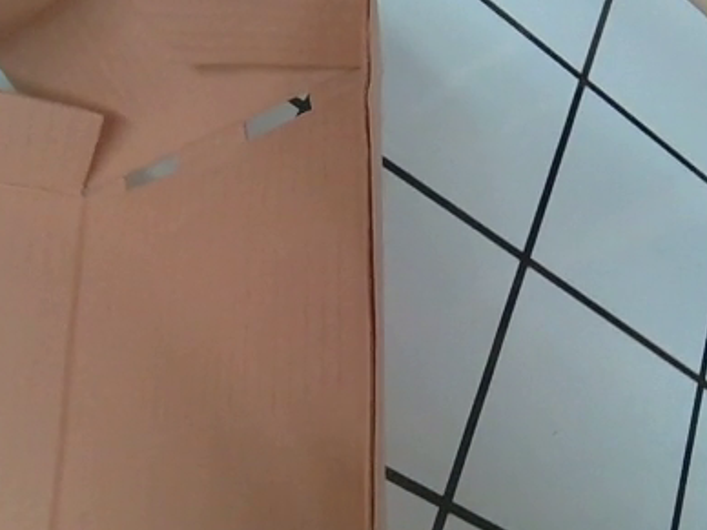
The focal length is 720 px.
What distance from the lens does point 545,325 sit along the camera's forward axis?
27.2 cm

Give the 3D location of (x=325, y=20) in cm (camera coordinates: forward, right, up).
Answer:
(13.4, -0.5, 4.4)

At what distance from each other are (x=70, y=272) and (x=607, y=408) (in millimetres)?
199

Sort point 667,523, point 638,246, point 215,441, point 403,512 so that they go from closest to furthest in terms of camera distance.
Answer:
point 215,441 < point 403,512 < point 667,523 < point 638,246

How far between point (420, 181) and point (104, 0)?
0.14 metres

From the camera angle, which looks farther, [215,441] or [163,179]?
[163,179]

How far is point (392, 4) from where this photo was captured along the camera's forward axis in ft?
0.94

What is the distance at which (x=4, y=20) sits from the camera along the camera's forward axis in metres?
0.15

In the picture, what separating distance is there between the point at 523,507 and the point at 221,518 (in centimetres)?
13.1

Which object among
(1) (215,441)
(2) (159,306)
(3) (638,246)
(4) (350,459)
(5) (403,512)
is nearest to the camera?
(4) (350,459)

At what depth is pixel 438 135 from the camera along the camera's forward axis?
0.28 metres

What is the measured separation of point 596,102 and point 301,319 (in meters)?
0.23

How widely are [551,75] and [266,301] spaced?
214mm

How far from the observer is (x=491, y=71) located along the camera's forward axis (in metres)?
0.30

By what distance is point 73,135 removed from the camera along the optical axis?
0.592 feet

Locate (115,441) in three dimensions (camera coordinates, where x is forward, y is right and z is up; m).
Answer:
(0.173, -0.058, -0.043)

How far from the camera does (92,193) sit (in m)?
0.20

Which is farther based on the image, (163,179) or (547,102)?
(547,102)

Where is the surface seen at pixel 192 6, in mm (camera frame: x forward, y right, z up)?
(134, -29, 46)

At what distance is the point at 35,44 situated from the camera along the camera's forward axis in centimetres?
15.9

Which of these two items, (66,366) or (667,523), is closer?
(66,366)

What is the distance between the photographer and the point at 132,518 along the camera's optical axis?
16.5cm

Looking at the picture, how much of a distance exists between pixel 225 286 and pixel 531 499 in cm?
14.4
